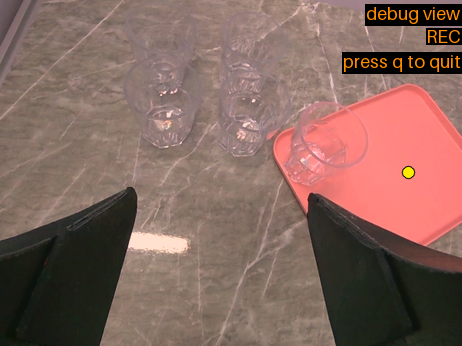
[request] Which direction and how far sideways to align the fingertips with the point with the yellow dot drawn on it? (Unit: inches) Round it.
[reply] right by 10 inches
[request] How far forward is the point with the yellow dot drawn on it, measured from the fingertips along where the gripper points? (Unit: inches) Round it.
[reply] approximately 8 inches
